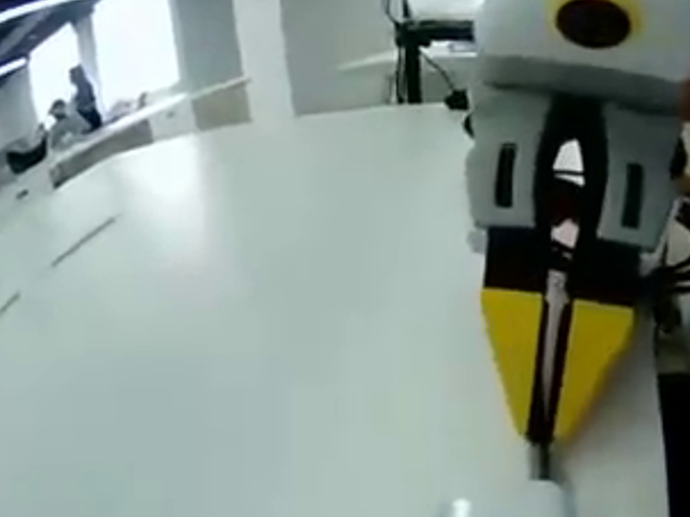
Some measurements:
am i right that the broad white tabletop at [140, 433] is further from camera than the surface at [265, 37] No.
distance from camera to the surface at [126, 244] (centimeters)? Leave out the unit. 46.8
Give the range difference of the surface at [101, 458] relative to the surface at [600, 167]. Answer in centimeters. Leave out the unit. 4.4
